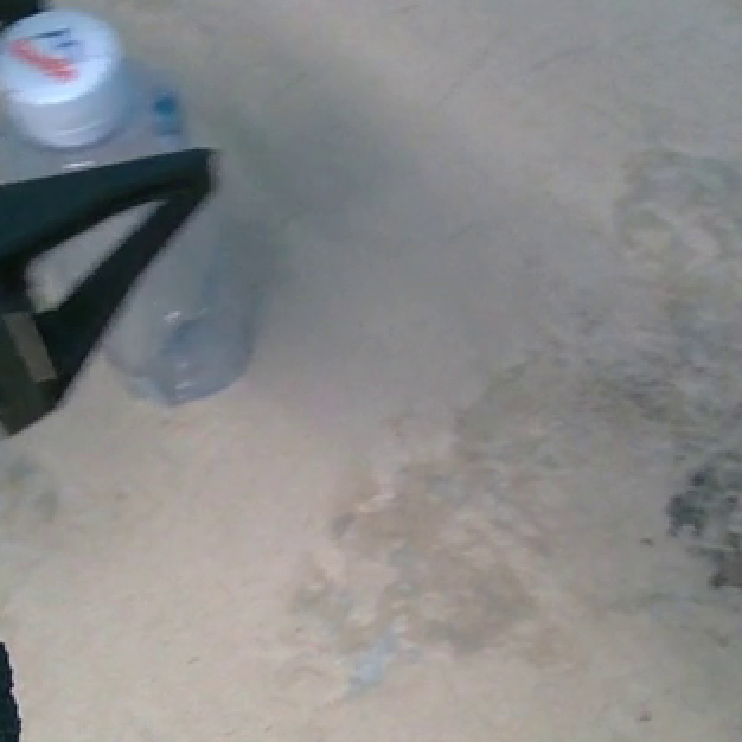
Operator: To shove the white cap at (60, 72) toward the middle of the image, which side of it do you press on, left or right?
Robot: left
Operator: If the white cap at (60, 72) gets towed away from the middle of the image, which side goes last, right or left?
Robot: right
